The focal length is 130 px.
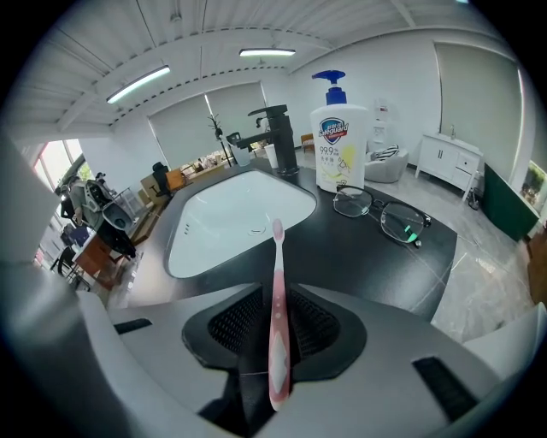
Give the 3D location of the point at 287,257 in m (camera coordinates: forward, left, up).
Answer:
(0.158, -0.018, -0.045)

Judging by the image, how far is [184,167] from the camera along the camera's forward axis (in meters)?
3.384

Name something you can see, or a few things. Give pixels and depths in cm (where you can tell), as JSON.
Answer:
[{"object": "pink toothbrush", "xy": [277, 273]}, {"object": "black bench", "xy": [367, 248], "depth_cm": 13.4}, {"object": "white sink", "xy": [222, 222]}]

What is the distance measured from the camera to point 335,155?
0.184 m

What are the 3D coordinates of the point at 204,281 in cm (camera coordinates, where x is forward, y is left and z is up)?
(15.4, 9.3, -8.2)

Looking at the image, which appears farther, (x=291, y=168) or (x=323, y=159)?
(x=291, y=168)

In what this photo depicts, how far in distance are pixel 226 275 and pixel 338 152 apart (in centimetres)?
24.7

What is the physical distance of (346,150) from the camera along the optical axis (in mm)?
168

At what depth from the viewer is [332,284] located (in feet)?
0.389

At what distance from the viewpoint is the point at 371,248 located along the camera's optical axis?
0.435 feet

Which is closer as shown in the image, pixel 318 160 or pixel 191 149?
pixel 318 160

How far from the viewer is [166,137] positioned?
105.71 inches

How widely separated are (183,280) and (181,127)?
459.0 centimetres

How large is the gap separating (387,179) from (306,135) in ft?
9.531

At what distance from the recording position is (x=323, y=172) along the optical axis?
0.222 metres

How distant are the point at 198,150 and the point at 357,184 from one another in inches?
178.25

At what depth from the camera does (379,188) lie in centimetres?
149.4

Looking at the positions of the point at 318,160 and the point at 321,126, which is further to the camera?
the point at 318,160
